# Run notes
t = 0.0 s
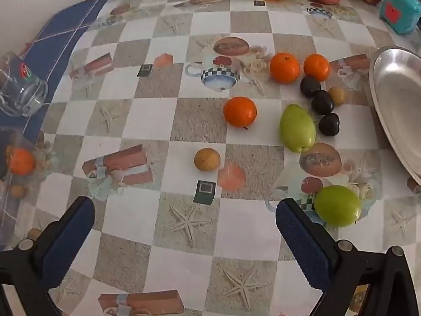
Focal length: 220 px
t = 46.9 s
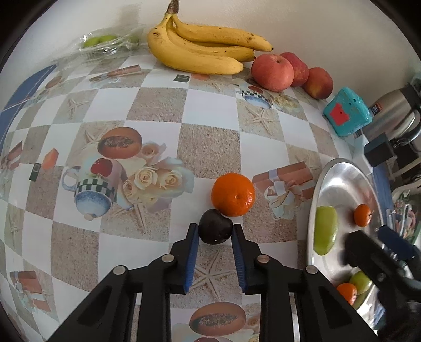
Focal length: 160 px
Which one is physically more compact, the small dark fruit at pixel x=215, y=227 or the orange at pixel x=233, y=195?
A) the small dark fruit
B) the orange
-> A
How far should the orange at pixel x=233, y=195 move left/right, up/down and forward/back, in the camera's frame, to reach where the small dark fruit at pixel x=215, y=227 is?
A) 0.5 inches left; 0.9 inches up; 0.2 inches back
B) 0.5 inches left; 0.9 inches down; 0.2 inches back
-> B
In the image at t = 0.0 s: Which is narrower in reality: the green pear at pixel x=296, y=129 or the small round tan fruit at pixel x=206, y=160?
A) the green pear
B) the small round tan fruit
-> B
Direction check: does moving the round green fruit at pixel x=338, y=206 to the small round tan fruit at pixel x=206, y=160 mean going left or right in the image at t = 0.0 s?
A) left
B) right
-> A
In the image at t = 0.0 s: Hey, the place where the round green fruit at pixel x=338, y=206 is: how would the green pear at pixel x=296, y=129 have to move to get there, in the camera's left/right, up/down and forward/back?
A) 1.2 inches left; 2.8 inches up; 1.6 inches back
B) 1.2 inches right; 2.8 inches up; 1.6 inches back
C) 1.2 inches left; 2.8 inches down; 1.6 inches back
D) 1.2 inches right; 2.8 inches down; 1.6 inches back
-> D
